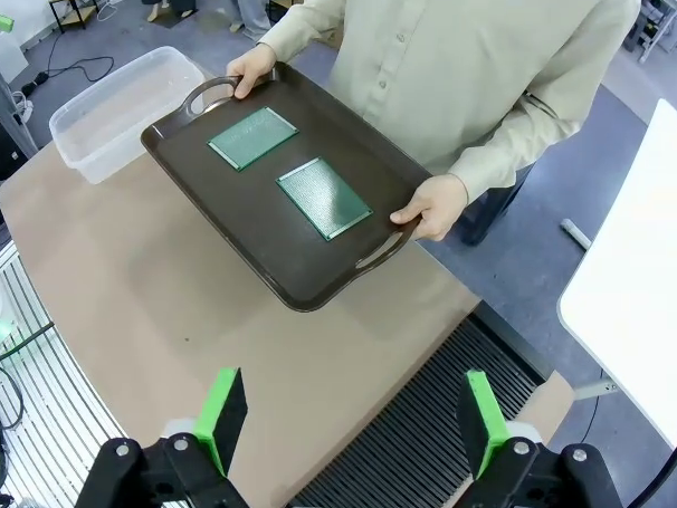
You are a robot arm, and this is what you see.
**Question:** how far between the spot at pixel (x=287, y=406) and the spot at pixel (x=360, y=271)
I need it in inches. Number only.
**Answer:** 10.2

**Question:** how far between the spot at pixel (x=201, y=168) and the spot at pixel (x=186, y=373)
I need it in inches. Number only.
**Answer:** 12.7

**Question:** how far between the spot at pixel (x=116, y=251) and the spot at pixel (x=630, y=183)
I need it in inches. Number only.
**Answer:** 47.3

